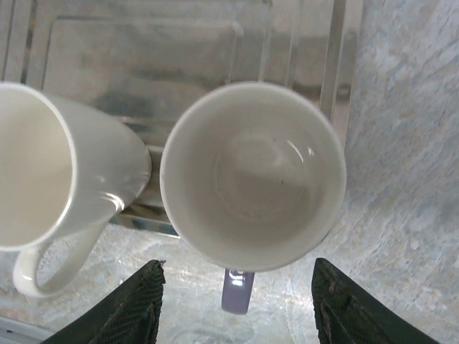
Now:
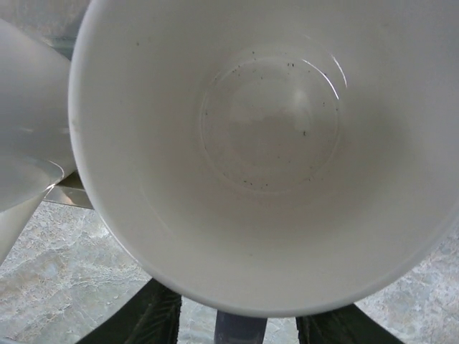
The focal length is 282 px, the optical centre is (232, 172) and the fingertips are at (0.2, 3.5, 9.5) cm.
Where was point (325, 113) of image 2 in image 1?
[295, 169]
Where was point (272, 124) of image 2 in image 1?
[261, 178]
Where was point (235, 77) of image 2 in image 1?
[239, 146]
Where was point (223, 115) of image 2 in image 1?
[230, 172]
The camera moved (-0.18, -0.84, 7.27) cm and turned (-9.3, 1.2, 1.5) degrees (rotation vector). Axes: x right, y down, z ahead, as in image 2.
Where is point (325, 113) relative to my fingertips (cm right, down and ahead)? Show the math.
In image 1: (295, 169)
Lens distortion: small
With the camera's turn undone = (295, 169) rotated by (9.3, -1.2, -1.5) degrees = (289, 121)
Parallax in x = 289 − 325 = -36 px
Pixels from centre = 289 − 232 = 57 px
Depth = (focal length × move right − pixels from centre × move ahead) ÷ parallax = (282 × (-0.18) − 57 × 7.27) ÷ (-36) = (-50.76 − 414.39) ÷ (-36) = -465.15 ÷ (-36) = 12.9 cm
Right of the camera = (x − centre x) × depth ÷ focal length = (325 − 232) × 12.9 ÷ 282 = 4.3 cm
Down from the camera = (y − centre y) × depth ÷ focal length = (113 − 172) × 12.9 ÷ 282 = -2.7 cm
From the fingertips = (right, down, depth) − fingertips = (4.3, -2.7, 12.9) − (0.2, 3.5, 9.5) = (4.1, -6.2, 3.4) cm
Between the fingers? no
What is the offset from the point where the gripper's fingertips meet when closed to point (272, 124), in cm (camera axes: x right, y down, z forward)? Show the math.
In image 1: (261, 178)
Lens distortion: small
With the camera's turn undone = (261, 178) rotated by (9.3, -1.2, -1.5) degrees = (255, 131)
Parallax in x = 255 − 272 = -17 px
Pixels from centre = 255 − 232 = 23 px
Depth = (focal length × move right − pixels from centre × move ahead) ÷ parallax = (282 × (-0.18) − 23 × 7.27) ÷ (-17) = (-50.76 − 167.21) ÷ (-17) = -217.97 ÷ (-17) = 12.8 cm
Right of the camera = (x − centre x) × depth ÷ focal length = (272 − 232) × 12.8 ÷ 282 = 1.8 cm
Down from the camera = (y − centre y) × depth ÷ focal length = (124 − 172) × 12.8 ÷ 282 = -2.2 cm
From the fingertips = (right, down, depth) − fingertips = (1.8, -2.2, 12.8) − (0.2, 3.5, 9.5) = (1.6, -5.7, 3.3) cm
Between the fingers? no
